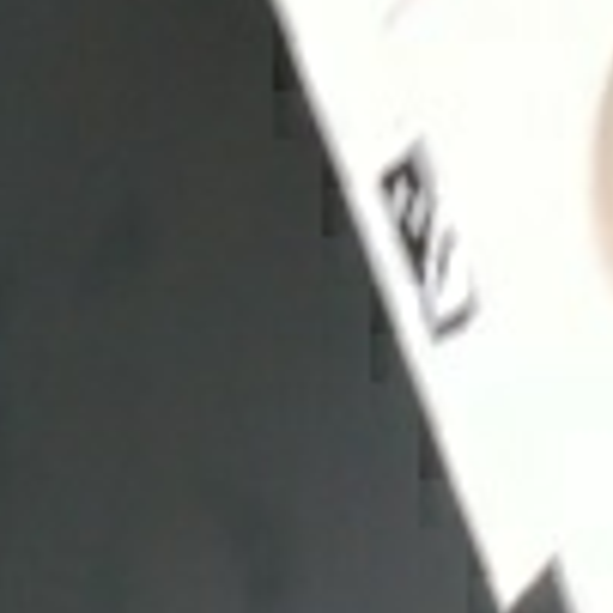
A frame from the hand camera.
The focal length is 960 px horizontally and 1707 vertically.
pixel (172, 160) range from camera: 176 millimetres
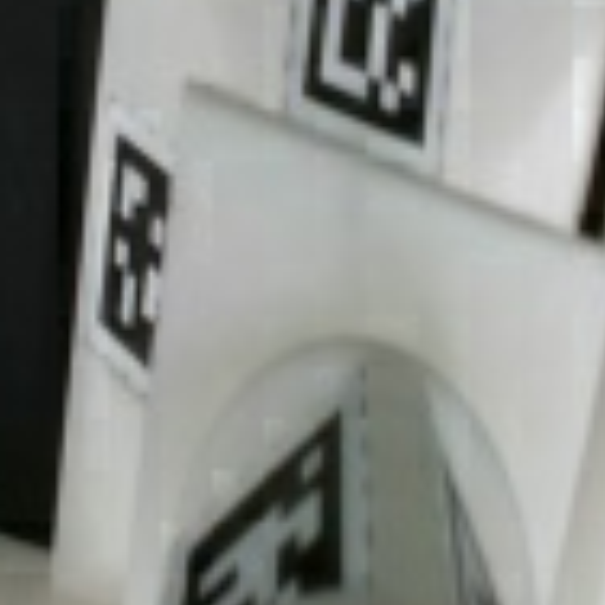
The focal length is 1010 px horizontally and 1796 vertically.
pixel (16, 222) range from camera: 187 millimetres
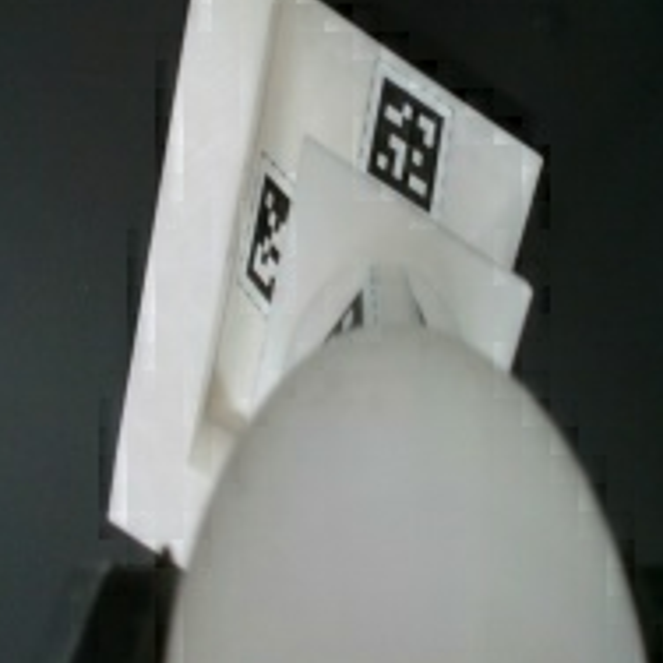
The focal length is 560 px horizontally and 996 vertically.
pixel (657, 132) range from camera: 179 millimetres
